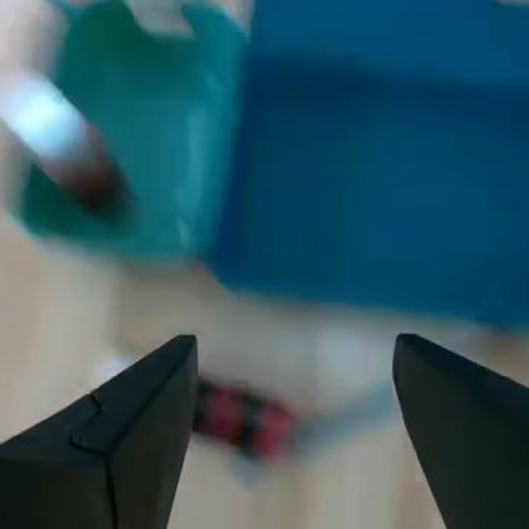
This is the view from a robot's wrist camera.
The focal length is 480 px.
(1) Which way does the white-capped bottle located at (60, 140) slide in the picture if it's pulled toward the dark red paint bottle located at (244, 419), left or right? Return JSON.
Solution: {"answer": "right"}
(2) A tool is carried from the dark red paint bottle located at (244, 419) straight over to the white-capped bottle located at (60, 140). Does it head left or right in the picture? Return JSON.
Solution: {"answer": "left"}
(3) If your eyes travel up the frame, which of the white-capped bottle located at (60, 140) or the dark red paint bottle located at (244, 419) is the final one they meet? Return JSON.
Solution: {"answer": "the white-capped bottle"}
